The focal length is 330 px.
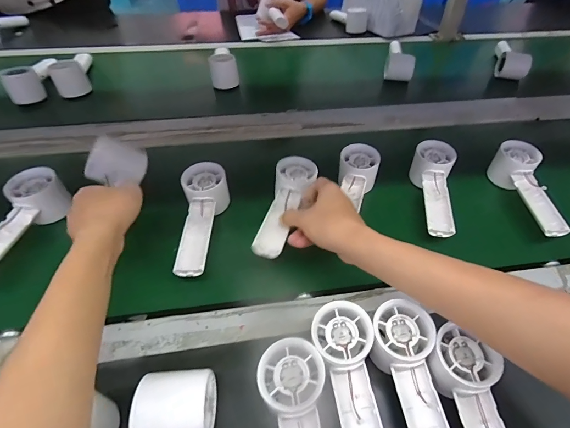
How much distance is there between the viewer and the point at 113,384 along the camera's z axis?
1.136ft

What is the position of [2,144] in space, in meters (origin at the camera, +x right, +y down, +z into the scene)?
(-0.471, -0.118, 0.589)

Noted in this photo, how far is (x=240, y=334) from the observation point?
36.9 cm

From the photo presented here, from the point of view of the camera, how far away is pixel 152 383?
295 mm

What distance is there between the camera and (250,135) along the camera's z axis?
23.71 inches

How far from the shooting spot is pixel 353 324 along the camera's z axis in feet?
1.045

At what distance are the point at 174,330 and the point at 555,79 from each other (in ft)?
4.342

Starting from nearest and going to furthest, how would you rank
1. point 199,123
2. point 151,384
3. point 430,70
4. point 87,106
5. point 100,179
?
point 151,384 < point 100,179 < point 199,123 < point 87,106 < point 430,70

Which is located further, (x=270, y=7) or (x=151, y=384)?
(x=270, y=7)

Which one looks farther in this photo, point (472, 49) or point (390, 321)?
point (472, 49)

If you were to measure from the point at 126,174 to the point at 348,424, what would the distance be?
0.367 meters

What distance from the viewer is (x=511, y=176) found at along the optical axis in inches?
18.39

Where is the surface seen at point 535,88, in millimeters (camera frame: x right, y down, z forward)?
(902, -451, 1105)

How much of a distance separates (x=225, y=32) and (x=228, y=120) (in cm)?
65.4

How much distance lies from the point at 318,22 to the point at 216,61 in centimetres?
53.6

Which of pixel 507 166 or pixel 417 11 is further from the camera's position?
pixel 417 11

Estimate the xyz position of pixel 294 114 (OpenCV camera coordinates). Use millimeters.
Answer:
(20, -194, 633)

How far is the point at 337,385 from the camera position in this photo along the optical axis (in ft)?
0.995

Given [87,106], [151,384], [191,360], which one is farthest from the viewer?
[87,106]

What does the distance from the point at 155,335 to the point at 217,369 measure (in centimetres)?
7.6

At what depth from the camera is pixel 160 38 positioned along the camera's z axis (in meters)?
1.274

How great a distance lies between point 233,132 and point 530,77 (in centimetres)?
113.4

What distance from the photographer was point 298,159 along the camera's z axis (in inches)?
18.27
